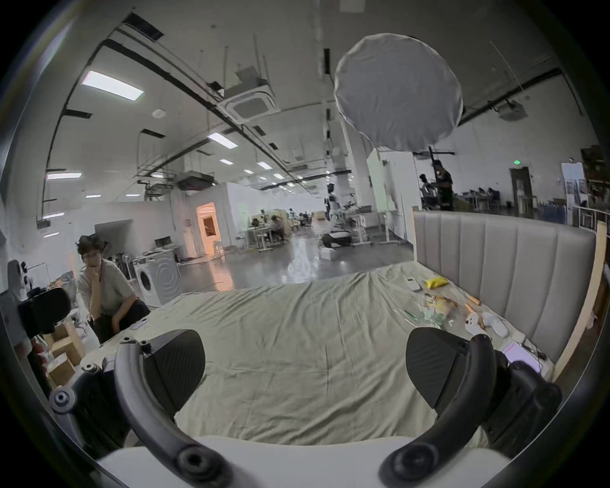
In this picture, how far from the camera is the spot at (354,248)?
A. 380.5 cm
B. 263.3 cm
A
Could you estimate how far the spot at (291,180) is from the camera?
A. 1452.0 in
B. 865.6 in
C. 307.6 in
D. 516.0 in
C
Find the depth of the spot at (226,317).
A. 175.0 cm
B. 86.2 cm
B
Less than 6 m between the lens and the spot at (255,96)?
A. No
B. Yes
B
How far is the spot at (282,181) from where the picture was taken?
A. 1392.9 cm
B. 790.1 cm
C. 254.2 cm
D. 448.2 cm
B
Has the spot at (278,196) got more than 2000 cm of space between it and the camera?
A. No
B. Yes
A
